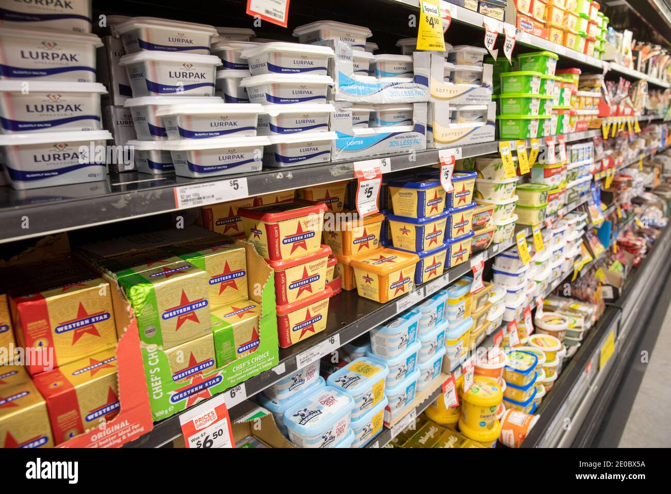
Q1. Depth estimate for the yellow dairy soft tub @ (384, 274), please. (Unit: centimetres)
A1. 95.6

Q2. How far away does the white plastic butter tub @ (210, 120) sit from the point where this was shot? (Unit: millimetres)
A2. 655

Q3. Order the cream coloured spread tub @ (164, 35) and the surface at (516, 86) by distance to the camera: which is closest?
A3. cream coloured spread tub @ (164, 35)

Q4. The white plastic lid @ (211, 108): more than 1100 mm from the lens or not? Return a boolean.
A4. false

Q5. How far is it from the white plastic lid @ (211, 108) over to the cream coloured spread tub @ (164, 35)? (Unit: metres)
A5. 0.119

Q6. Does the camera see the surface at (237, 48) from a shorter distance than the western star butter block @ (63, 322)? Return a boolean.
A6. false

